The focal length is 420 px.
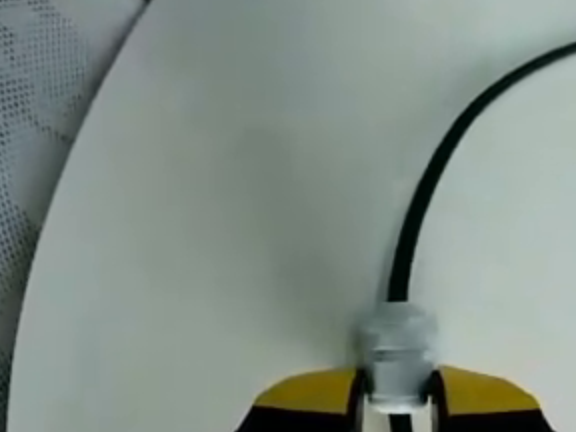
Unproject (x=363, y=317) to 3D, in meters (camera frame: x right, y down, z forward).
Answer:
(0.024, 0.033, 0.136)

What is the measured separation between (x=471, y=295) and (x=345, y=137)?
79 mm

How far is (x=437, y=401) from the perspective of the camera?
0.09 metres

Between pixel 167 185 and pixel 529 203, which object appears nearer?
pixel 529 203

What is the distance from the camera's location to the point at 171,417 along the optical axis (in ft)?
0.42

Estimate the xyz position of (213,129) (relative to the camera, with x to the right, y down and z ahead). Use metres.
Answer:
(-0.033, -0.037, 0.181)

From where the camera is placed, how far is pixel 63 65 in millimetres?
206

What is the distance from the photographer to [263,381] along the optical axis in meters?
0.13

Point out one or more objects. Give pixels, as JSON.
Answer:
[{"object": "cable gland", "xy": [399, 357]}]

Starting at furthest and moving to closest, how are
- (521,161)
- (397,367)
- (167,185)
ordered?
(167,185) → (521,161) → (397,367)

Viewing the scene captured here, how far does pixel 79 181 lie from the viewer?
0.592ft

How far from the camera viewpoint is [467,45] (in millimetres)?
184

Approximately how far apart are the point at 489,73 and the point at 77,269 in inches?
7.96

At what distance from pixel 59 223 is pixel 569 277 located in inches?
8.19

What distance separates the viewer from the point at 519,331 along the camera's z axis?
0.12m

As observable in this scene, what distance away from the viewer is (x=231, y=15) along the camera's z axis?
21.8 centimetres

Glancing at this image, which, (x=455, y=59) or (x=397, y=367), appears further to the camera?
(x=455, y=59)

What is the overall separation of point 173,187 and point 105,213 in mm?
33
